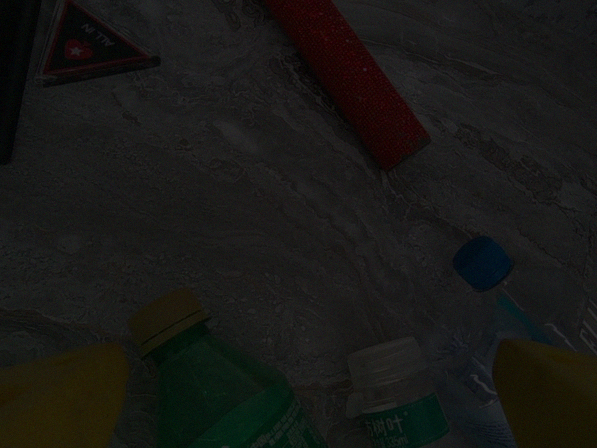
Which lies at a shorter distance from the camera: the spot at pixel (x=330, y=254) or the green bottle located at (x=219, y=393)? The green bottle located at (x=219, y=393).
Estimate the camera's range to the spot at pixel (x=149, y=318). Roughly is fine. 6 inches.
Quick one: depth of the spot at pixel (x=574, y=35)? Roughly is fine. 18 inches.
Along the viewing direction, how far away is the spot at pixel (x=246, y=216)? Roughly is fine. 9 inches.
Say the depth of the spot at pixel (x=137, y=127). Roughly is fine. 9 inches.
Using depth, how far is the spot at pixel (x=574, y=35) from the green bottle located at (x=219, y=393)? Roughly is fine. 22 inches.
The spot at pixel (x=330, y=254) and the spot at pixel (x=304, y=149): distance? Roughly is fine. 3 inches.
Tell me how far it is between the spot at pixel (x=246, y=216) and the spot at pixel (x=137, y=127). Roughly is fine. 3 inches.
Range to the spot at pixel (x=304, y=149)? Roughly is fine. 10 inches.
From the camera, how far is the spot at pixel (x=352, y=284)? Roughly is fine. 9 inches.
